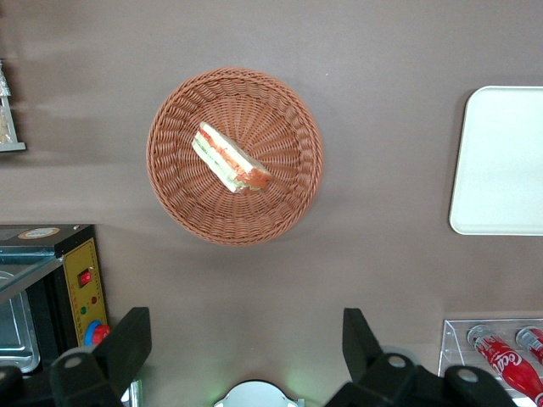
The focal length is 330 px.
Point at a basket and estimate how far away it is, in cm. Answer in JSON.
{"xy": [174, 191], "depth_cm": 58.4}
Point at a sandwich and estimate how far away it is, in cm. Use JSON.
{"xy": [231, 158], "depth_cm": 49.2}
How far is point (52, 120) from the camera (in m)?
0.585
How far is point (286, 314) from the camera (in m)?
0.674
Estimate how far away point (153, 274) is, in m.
0.656
